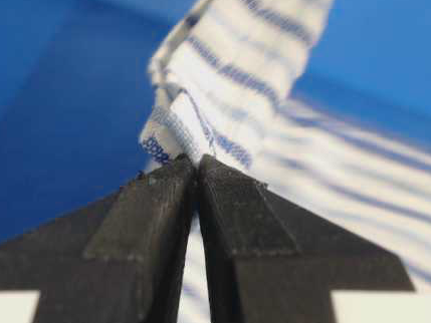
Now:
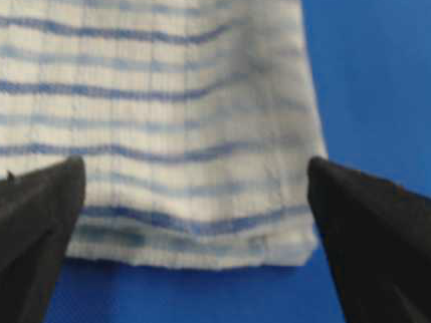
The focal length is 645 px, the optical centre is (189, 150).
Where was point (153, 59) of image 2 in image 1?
out of view
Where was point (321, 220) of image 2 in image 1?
on the gripper
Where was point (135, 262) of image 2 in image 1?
out of view
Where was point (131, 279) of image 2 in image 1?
out of view
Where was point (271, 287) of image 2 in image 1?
out of view
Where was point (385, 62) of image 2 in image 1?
out of view
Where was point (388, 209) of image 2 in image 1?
on the gripper
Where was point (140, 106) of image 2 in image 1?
out of view
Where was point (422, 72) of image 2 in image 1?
out of view
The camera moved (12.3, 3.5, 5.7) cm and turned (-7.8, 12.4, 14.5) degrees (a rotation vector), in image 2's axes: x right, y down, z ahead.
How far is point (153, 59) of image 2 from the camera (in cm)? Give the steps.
Match in image 1: out of view, so can't triangulate
Depth by eye ≈ 24.8 cm
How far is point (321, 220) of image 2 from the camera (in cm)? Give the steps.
Match in image 1: it moves with the camera, so can't triangulate
Depth by eye ≈ 15.2 cm
